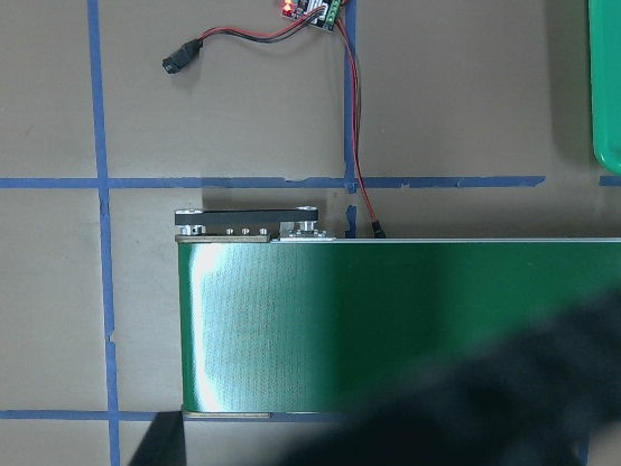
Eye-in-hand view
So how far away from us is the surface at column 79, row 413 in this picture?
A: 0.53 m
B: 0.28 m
A
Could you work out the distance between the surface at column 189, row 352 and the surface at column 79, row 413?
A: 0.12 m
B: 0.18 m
B
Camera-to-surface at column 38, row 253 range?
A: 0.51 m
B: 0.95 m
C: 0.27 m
A
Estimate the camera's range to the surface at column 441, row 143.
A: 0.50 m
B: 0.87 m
A
